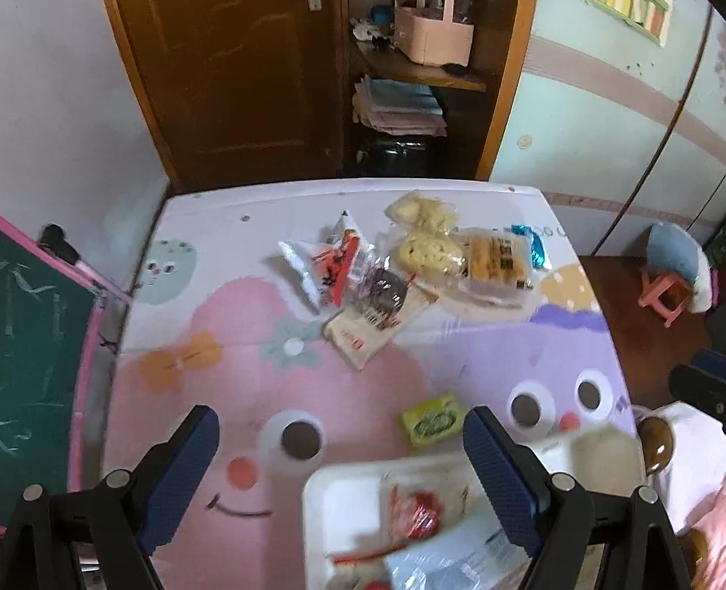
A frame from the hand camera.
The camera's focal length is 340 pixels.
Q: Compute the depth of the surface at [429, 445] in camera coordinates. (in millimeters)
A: 311
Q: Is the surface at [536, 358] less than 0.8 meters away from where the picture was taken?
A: yes
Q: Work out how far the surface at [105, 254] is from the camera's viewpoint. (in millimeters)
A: 955
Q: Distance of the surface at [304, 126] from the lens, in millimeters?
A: 1341
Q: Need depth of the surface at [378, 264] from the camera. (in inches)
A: 15.8
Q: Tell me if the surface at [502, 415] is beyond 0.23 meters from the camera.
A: yes
